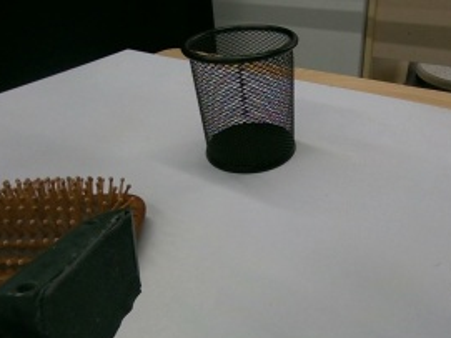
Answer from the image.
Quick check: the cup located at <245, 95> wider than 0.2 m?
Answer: no
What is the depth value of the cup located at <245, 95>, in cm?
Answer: 26.5 cm
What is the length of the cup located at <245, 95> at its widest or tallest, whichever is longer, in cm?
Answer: 12.6 cm
